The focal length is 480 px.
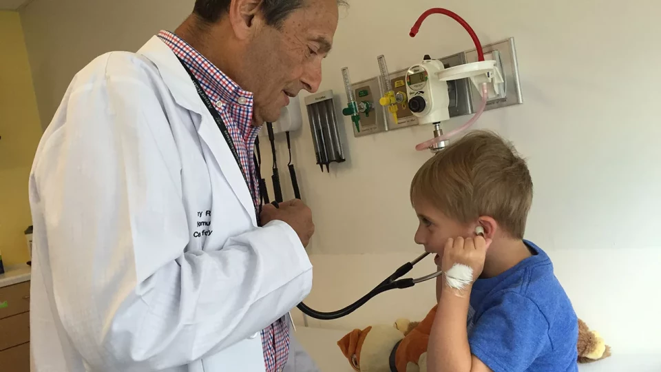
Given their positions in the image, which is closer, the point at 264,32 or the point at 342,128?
the point at 264,32

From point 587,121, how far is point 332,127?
2.99 feet

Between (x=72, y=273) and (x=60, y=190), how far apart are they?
0.39 ft

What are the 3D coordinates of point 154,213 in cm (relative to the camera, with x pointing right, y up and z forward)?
(-25, -4, 68)

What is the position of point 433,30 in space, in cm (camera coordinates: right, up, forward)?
(34, 51, 158)

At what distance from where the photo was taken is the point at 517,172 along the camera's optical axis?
3.51 feet

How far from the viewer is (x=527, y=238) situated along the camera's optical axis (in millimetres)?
1502

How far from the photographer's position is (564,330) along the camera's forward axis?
996 millimetres

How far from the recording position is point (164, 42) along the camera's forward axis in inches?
37.2

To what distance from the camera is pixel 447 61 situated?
1553 mm

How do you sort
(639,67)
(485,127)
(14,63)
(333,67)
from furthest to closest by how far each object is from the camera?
(14,63) → (333,67) → (485,127) → (639,67)

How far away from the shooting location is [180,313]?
26.6 inches

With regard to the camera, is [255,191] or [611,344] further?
[611,344]

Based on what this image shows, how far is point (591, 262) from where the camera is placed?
1.40 meters

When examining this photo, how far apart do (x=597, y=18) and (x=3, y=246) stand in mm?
3542

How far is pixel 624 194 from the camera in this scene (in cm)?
131

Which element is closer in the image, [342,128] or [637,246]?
[637,246]

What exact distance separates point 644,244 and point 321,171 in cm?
116

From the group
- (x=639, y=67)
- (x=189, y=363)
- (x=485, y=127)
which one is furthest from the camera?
(x=485, y=127)

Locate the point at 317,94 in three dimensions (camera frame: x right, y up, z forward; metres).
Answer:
(-0.05, 0.37, 1.94)

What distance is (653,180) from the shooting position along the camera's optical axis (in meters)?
1.27

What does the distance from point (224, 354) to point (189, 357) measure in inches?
4.9

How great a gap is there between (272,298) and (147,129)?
1.07 feet
